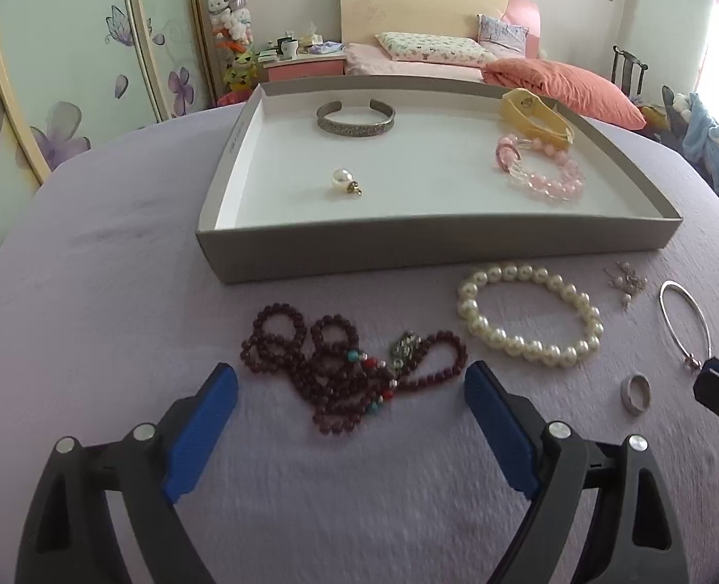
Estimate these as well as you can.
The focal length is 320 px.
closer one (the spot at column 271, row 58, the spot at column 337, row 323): the spot at column 337, row 323
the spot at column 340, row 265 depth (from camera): 14.0 centimetres
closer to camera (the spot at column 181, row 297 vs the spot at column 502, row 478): the spot at column 502, row 478
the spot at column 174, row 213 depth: 17.6 centimetres
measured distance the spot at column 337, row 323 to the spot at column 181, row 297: 8.0 centimetres
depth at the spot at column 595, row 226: 13.4 centimetres
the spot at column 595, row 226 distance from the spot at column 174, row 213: 25.4 centimetres
